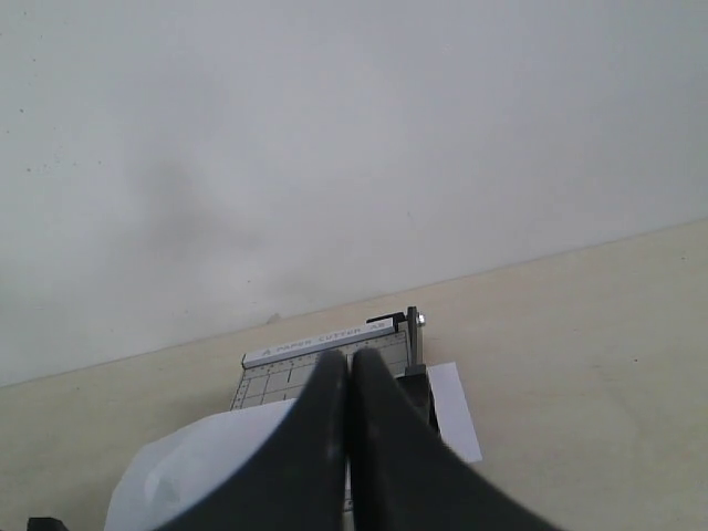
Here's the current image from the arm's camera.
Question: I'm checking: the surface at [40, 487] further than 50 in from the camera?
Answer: No

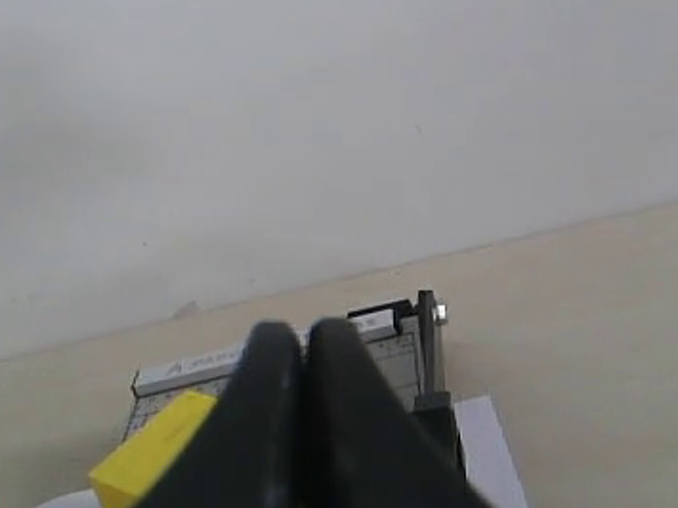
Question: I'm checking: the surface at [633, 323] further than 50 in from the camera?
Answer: No

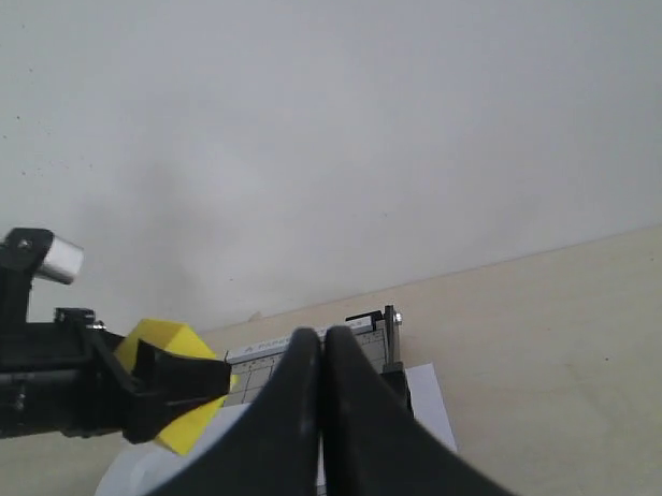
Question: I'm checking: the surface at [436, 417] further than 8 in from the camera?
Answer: Yes

